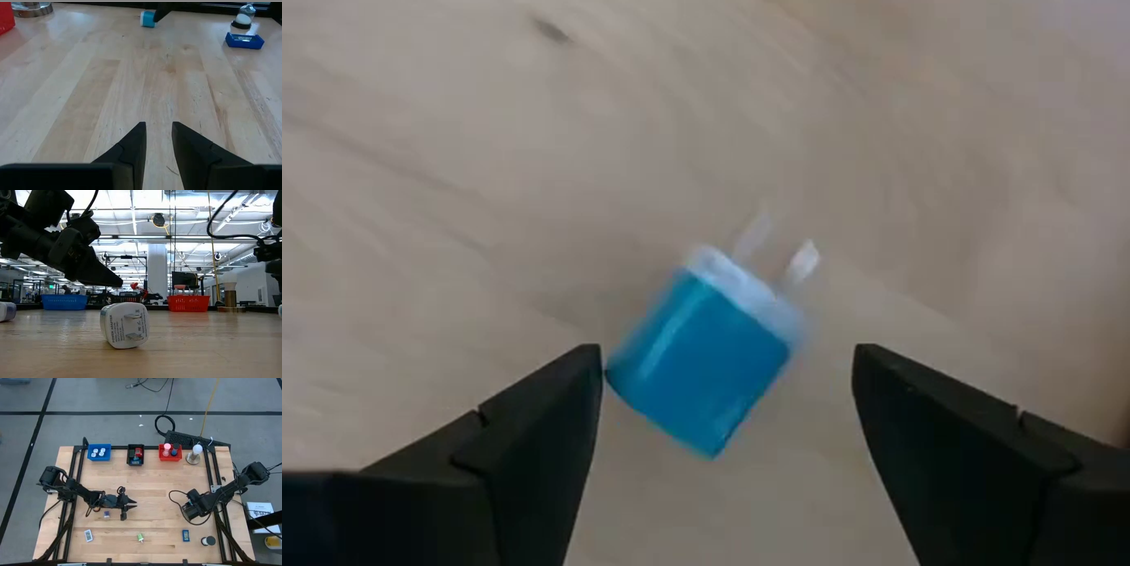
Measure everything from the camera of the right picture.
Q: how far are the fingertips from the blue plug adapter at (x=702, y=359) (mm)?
5 mm
